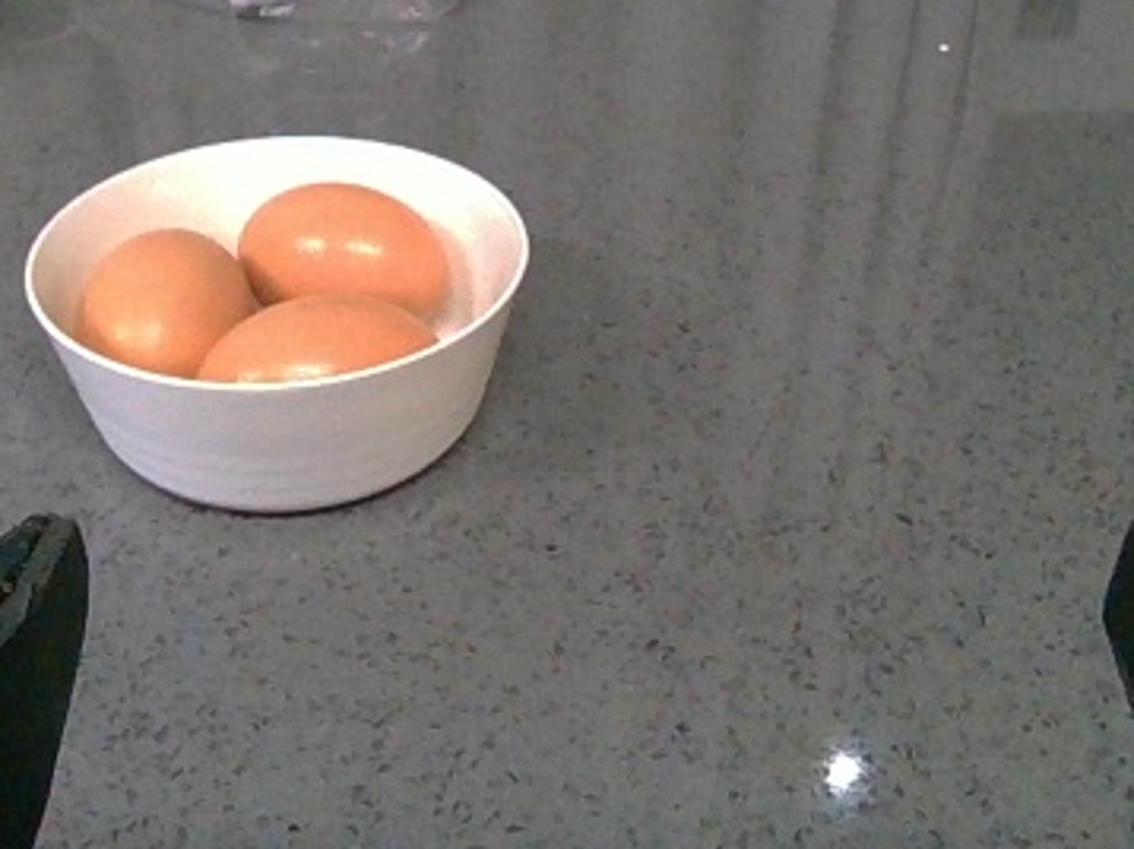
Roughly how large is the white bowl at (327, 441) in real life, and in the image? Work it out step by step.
Physical size ≈ 10.7 cm
Edges: (42, 324), (505, 324)
Apparent size = 505 - 42 = 463 px
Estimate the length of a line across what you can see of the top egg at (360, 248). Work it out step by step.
Physical size ≈ 5.4 cm
Edges: (242, 236), (444, 257)
Apparent size = √((444 - 242)² + (257 - 236)²) = 203 px
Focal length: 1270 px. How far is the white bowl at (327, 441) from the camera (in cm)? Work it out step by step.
Depth = focal length × physical size / apparent size = 1270 × 10.7 / 463 = 29.3 cm
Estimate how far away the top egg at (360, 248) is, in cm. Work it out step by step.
Depth = focal length × physical size / apparent size = 1270 × 5.4 / 203 = 33.8 cm
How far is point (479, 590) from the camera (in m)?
0.272
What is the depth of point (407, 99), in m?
0.507
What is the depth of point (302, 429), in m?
0.266
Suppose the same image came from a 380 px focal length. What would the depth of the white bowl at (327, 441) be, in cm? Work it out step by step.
Depth = focal length × physical size / apparent size = 380 × 10.7 / 463 = 8.8 cm
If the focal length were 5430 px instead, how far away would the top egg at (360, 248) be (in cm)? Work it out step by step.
Depth = focal length × physical size / apparent size = 5430 × 5.4 / 203 = 144.4 cm
